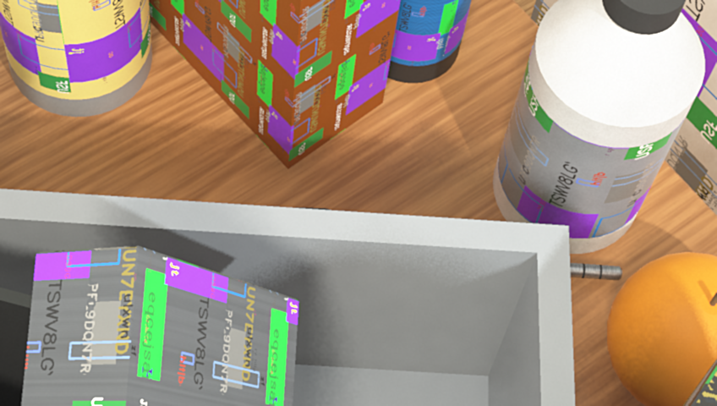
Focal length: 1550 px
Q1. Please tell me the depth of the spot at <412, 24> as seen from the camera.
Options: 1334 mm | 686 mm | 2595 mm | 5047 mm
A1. 686 mm

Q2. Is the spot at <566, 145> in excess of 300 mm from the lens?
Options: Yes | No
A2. Yes

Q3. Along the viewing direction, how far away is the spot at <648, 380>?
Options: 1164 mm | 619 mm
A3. 619 mm

